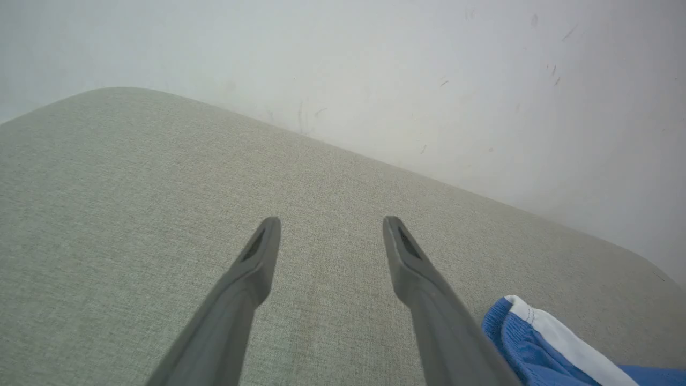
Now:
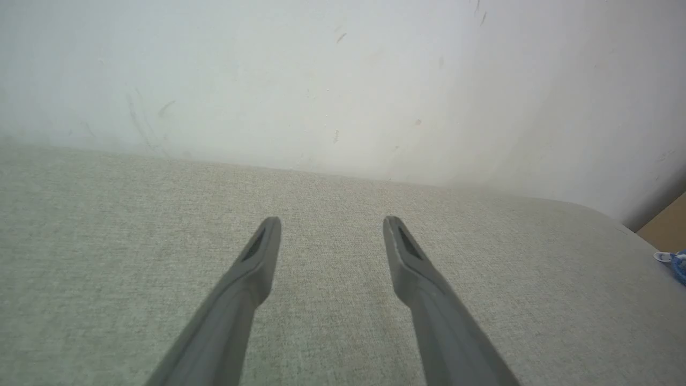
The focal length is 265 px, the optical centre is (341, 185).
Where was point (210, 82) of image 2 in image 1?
[350, 100]
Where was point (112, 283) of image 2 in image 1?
[322, 186]
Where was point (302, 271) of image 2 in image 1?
[401, 206]
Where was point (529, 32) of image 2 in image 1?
[598, 94]
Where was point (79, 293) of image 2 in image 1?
[311, 185]
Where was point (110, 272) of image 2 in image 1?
[321, 182]
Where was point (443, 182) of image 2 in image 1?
[505, 203]
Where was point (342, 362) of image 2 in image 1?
[416, 240]
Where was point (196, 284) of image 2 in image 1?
[355, 196]
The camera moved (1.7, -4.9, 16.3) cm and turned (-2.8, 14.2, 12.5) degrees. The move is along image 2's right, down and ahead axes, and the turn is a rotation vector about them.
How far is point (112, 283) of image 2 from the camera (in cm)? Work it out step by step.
In image 1: (322, 186)
Lens distortion: too large to triangulate
Estimated depth: about 12.6 cm
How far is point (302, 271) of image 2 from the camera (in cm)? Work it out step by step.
In image 1: (401, 206)
Lens distortion: small
With the camera's turn undone = (401, 206) rotated by (2.8, -14.2, -12.5) degrees = (336, 187)
Shift in y = 187 - 271 = -84 px
Pixels from centre = 187 - 185 = 2 px
Depth = (focal length * move down - pixels from centre * move ahead) / shift = (265 * (-4.9) - 2 * 16.3) / (-84) = (-1298.5 - 32.6) / (-84) = -1331.1 / (-84) = 15.8 cm
